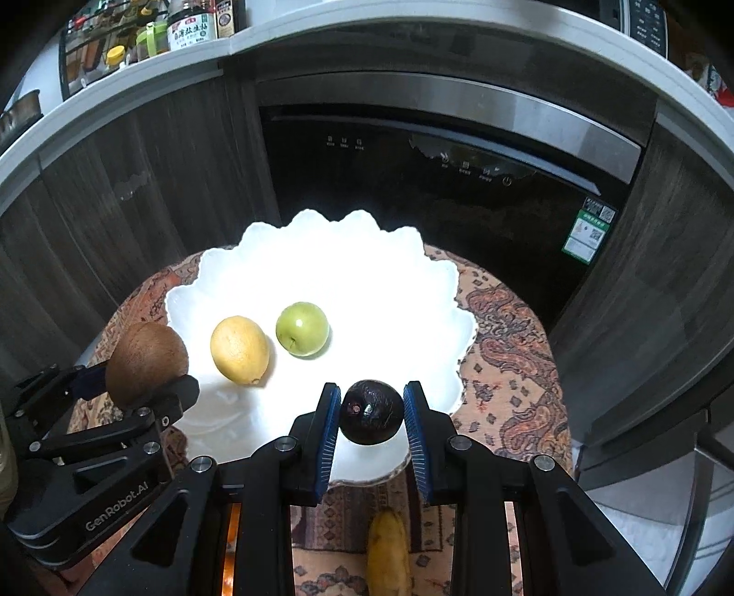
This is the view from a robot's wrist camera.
Q: If you stretched a string from the green apple near (302,328) straight to the spot at (219,340), how long would it be? Round it. Reply in plain English.
A: The real-world distance between the green apple near (302,328) and the spot at (219,340) is approximately 0.07 m.
Q: Camera distance of the kiwi near (147,362)? Round it. Reply in plain English.
A: The depth of the kiwi near (147,362) is 0.12 m.
Q: Does the yellow fruit near (389,550) sit beyond the 0.06 m mark from the camera? (Y/N)
A: Y
Q: Please determine how far apart the yellow lemon near (239,349) and the dark round fruit near (371,411) are. Round it. Reply in plain English.
A: The segment joining the yellow lemon near (239,349) and the dark round fruit near (371,411) has a length of 0.15 m.
Q: what is distance between the spot at (231,200) and the dark appliance near (435,183)
Round it. Reply in plain English.
A: Measured in 3D, the distance from the spot at (231,200) to the dark appliance near (435,183) is 0.42 m.
